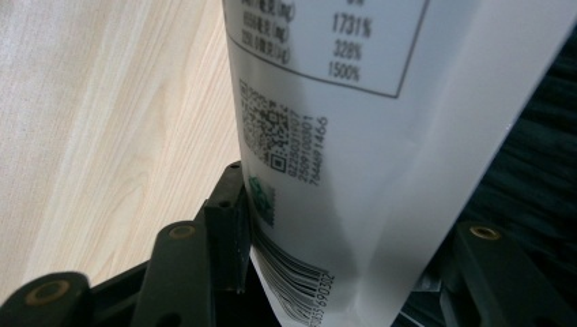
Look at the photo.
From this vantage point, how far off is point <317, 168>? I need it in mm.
62 mm
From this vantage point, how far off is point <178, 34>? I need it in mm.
198 mm
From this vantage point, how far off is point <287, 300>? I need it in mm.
90 mm
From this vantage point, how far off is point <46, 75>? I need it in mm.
144 mm
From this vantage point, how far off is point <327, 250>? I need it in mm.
74 mm
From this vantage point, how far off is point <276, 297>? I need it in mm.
92 mm
